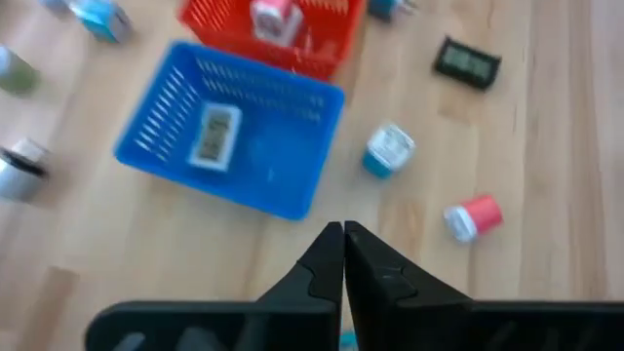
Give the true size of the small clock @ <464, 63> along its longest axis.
6 centimetres

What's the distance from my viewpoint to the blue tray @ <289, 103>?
29 centimetres

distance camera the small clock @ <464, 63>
32 centimetres

